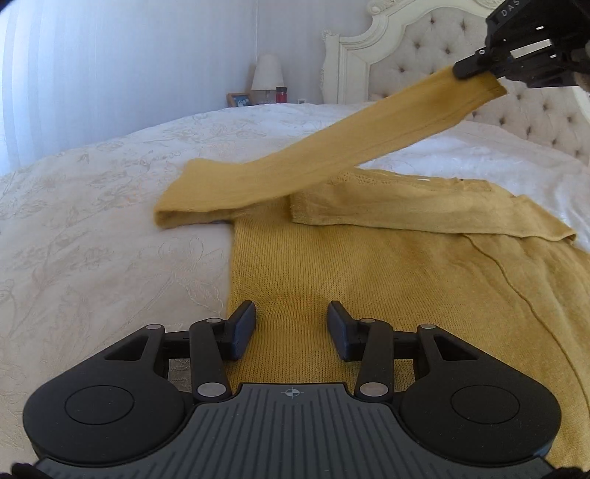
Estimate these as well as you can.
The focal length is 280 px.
[request] From where the camera stands, is the spot at pixel (351, 278) or the spot at pixel (273, 49) closer?
[reply] spot at pixel (351, 278)
[request] Which is closer to where the photo was taken from, the spot at pixel (136, 154) or the spot at pixel (284, 243)?
[reply] spot at pixel (284, 243)
[request] Who's closer to the camera, the spot at pixel (124, 86) or the spot at pixel (478, 216)?
[reply] spot at pixel (478, 216)
